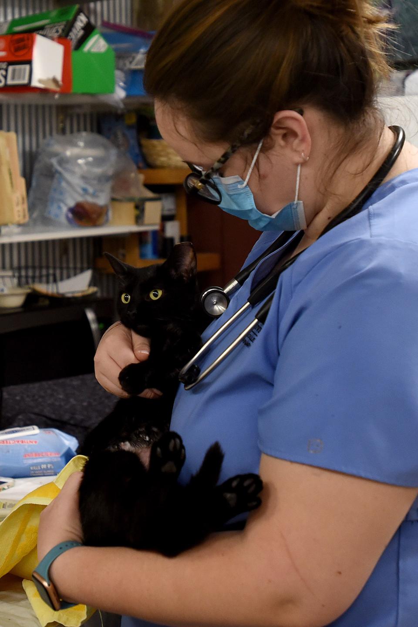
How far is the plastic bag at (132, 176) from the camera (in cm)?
321.3
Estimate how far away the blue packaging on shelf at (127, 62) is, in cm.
298.0
